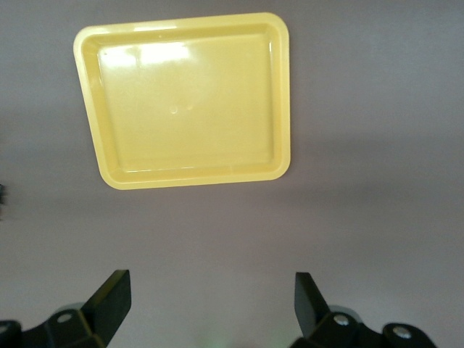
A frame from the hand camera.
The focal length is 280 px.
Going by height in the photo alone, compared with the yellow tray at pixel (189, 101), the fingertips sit lower.
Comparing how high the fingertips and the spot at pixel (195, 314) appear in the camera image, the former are higher.
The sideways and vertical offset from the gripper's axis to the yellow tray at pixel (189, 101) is 2.4 inches to the left and 5.8 inches up.
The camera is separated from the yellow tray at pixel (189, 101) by 19.0 inches.
